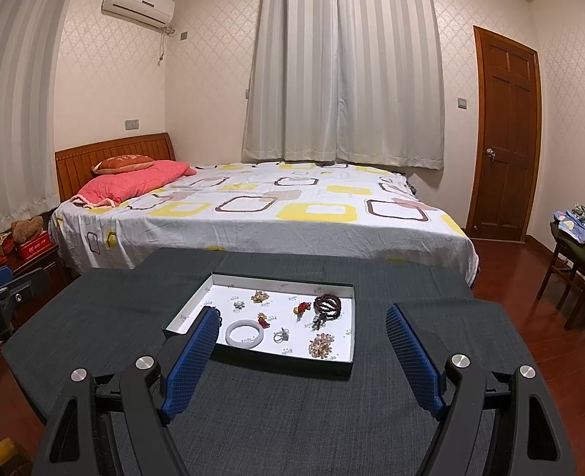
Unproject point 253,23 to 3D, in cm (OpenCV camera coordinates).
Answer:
(-37.0, -192.5, 171.1)

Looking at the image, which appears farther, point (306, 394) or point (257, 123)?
point (257, 123)

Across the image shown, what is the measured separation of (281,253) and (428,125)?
1.75 meters

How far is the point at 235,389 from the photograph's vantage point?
1.076 feet

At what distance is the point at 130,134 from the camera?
70.42 inches

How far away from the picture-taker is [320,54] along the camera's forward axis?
1.69 m

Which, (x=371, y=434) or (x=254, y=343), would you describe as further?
(x=254, y=343)

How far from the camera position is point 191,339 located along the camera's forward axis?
8.9cm

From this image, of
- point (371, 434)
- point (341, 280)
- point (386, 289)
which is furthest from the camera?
point (341, 280)

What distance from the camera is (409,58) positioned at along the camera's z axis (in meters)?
1.54

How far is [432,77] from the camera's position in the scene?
1556mm

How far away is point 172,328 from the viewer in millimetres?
424

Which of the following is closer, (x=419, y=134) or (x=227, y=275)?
(x=227, y=275)

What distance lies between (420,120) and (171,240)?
6.320 ft

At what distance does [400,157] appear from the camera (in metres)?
1.85

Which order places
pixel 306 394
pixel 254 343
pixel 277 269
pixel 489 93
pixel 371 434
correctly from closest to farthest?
1. pixel 371 434
2. pixel 306 394
3. pixel 254 343
4. pixel 277 269
5. pixel 489 93

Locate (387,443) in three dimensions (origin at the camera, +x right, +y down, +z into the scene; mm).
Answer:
(116, 258, 232)

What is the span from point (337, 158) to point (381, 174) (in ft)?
1.42

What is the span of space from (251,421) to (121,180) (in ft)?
4.97

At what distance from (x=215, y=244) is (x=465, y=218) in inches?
86.35

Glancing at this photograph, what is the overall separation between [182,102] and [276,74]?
0.97 metres

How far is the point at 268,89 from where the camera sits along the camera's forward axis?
1.88m

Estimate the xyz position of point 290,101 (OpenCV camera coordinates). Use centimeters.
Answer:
(-2.3, -107.9, 185.5)
